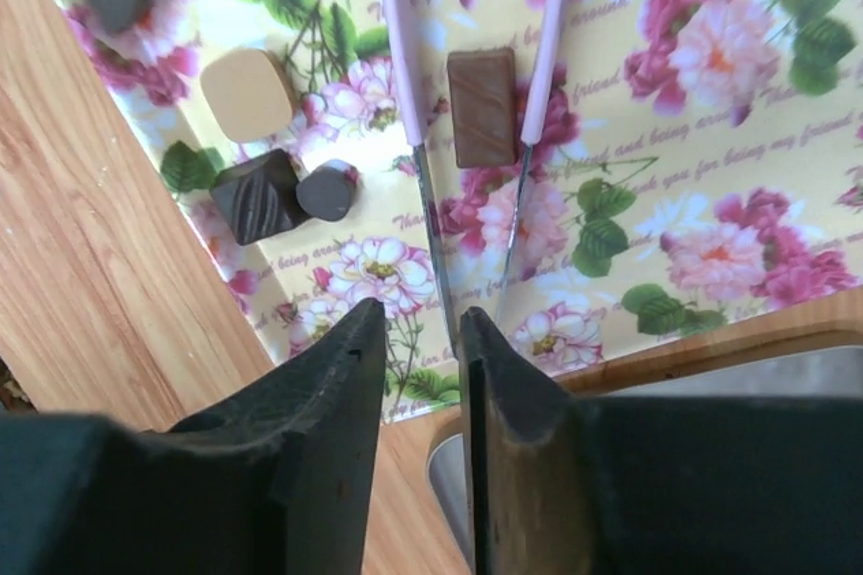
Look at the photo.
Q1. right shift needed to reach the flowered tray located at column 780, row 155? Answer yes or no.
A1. Yes.

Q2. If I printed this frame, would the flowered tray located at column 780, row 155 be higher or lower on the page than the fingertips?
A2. Higher.

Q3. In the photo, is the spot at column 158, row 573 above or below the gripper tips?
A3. Below.

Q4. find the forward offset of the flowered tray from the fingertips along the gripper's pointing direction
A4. Approximately 2.4 in.

